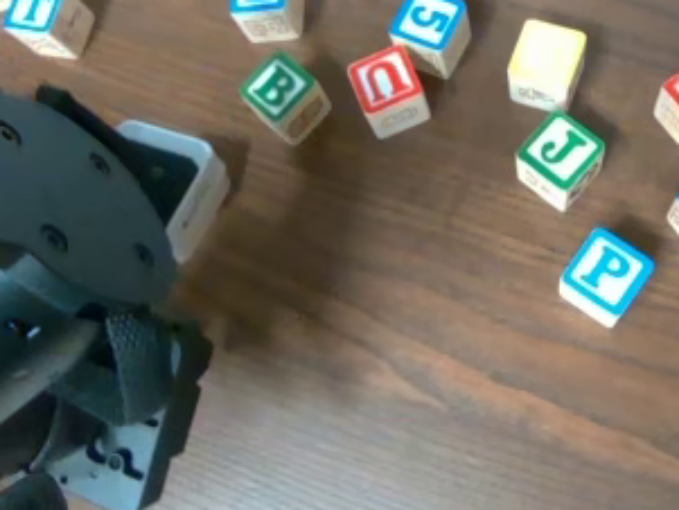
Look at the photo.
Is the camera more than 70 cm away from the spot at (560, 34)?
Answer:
nope
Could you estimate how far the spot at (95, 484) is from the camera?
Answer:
26.3 cm
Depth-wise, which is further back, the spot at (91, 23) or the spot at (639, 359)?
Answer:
the spot at (91, 23)
